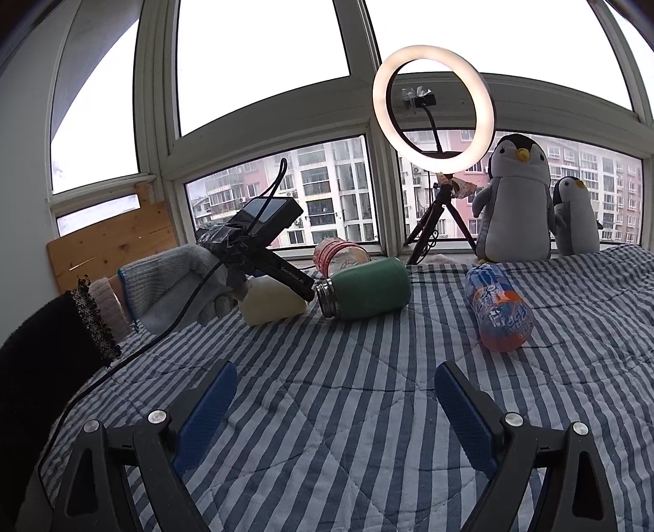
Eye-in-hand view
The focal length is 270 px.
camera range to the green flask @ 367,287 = 0.355 m.
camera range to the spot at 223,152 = 0.676 m.
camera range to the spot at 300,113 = 0.579 m.
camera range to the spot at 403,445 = 0.168 m.
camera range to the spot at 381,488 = 0.134 m.
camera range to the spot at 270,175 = 0.733 m.
